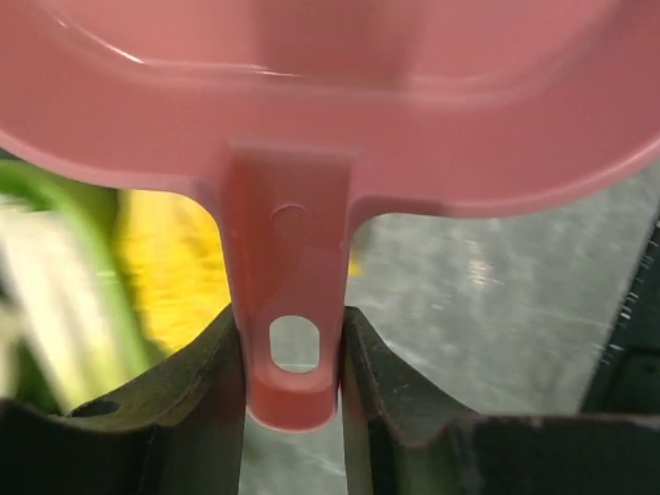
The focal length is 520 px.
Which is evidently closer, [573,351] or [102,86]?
[102,86]

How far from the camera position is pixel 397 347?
14.84 inches

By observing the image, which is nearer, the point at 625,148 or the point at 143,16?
the point at 625,148

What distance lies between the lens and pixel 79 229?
0.910 feet

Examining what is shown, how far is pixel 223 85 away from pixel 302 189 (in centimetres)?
3.0

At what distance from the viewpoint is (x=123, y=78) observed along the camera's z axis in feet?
0.355

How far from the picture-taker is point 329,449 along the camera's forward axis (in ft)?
1.394

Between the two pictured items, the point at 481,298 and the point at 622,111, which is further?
the point at 481,298

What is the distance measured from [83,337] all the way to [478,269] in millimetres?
249

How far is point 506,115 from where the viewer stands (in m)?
0.100

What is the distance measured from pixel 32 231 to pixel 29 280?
2.8cm

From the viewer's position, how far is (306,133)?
0.103 m

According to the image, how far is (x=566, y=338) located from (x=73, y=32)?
34.9cm

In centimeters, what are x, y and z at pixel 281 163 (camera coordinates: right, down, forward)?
(-0.9, -1.6, 10.0)

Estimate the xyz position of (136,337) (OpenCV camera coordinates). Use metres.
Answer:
(-0.115, 0.053, 0.303)

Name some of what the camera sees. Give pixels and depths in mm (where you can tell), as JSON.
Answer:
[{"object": "pan", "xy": [322, 42], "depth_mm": 104}, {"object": "handle", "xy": [291, 331]}]

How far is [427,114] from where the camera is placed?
10.4 centimetres

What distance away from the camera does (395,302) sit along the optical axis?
0.363 metres
